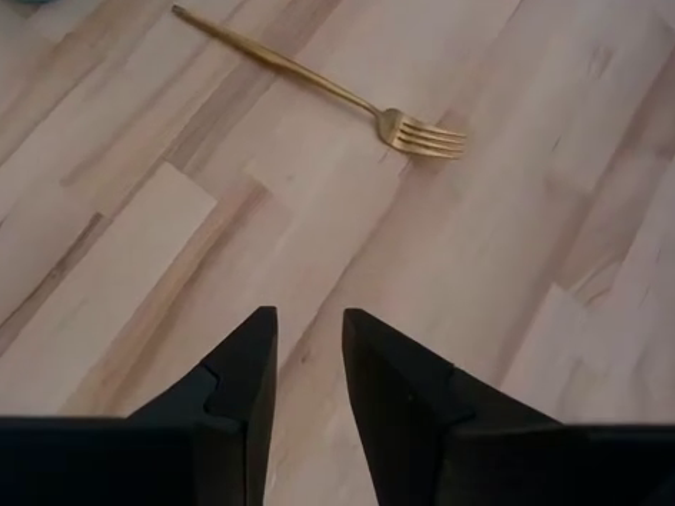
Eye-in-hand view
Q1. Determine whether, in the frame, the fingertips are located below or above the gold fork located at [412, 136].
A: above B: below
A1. B

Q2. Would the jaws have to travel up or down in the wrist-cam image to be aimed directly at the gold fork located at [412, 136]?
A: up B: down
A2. A

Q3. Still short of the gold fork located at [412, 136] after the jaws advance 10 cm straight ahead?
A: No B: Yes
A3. B

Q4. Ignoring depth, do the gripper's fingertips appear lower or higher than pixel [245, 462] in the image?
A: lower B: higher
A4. B

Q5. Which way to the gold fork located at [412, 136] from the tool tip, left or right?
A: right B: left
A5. A

